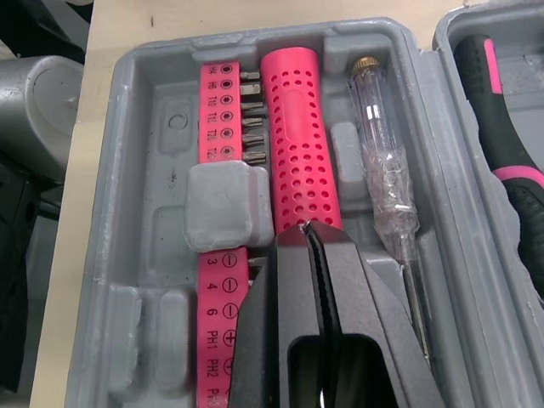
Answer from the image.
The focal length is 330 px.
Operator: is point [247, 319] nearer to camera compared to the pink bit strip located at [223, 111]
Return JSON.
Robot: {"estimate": true}
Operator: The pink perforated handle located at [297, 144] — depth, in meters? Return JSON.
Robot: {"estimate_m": 0.119}
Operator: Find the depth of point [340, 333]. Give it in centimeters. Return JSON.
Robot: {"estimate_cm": 5.8}
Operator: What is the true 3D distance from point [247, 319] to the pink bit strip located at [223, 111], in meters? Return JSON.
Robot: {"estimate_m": 0.089}
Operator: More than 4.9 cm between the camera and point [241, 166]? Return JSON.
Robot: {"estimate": true}
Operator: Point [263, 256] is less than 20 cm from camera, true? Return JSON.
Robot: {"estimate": true}
